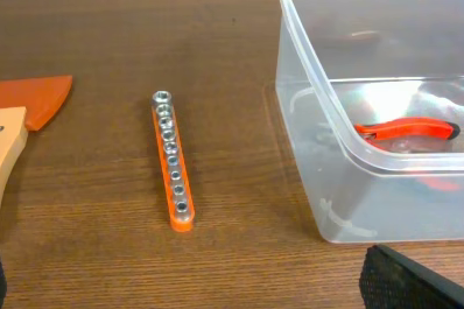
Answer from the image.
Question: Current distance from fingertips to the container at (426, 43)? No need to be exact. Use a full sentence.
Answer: The container is located 33 centimetres from the end effector's fingertips.

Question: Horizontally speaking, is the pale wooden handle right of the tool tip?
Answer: No.

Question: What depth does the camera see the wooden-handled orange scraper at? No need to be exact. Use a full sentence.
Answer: The camera's distance to the wooden-handled orange scraper comes out to 32 centimetres.

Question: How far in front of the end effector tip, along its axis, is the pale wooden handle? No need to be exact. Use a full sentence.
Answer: Only counting the approach direction, the pale wooden handle is forward of the fingertip plane by 19 centimetres.

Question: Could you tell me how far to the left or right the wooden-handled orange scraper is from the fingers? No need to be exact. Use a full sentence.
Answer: The sideways correction needed to align the end effector with the wooden-handled orange scraper is 15 centimetres left.

